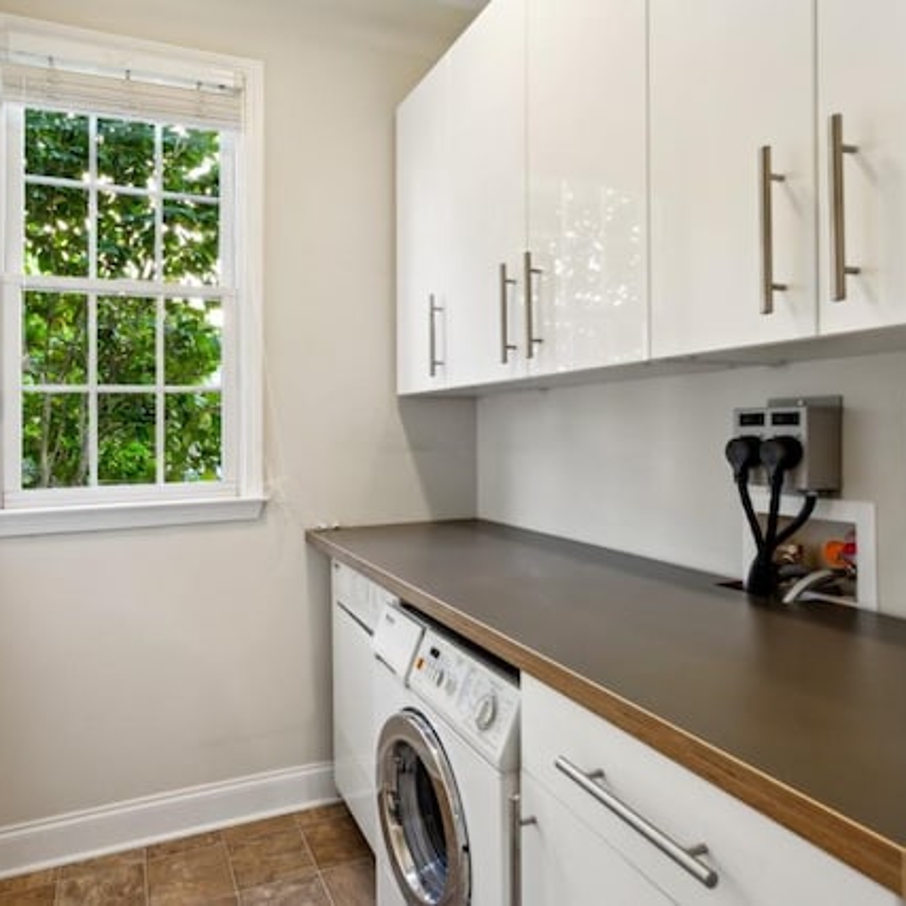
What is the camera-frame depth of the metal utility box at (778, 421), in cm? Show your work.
Edges: (732, 435), (842, 435)
Real size across the line of sight ≈ 20.8 cm
Size in pixels = 842 - 732 = 110 px
Focal length ≈ 680 px
Depth = focal length × real size / size in pixels = 680 × 20.8 / 110 = 128.6 cm
